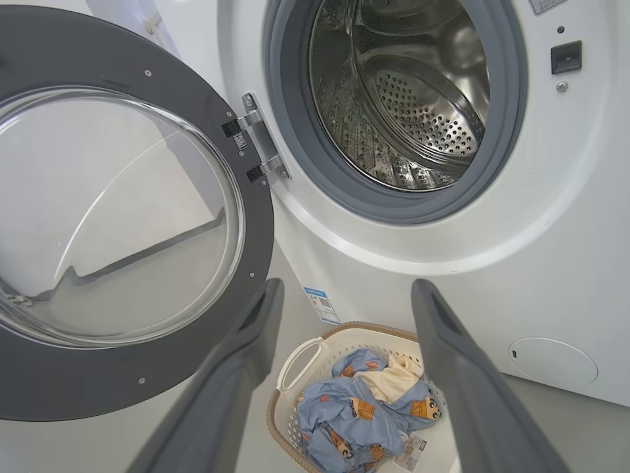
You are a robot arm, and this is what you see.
Q: what is the distance from camera to point (338,180) minus the distance to point (545,280)
(Unit: inches)
A: 5 in
Q: How far away from the viewer does point (380,294) sit, in inches?
A: 21 in
Q: Where along the depth axis is point (588,246), counting from the camera, in inches?
A: 11 in
Q: Is point (595,439) more distant from the camera than 25 in? Yes or no?
A: no
Q: Distance of point (473,113) from the lens, in inches?
A: 23 in
Q: How far is point (338,180) away from point (470,112), in inches?
A: 13 in
